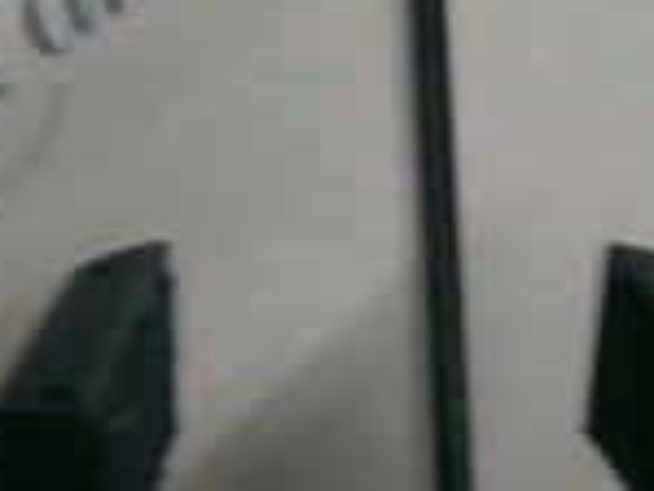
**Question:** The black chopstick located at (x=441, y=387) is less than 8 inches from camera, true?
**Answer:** yes

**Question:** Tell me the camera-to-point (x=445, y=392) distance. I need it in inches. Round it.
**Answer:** 5

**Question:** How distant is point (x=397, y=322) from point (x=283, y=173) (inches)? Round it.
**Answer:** 1

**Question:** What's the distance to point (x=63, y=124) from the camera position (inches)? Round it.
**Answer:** 6

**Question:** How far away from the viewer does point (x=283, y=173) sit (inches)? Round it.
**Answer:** 6

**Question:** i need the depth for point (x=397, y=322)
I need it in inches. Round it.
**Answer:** 6

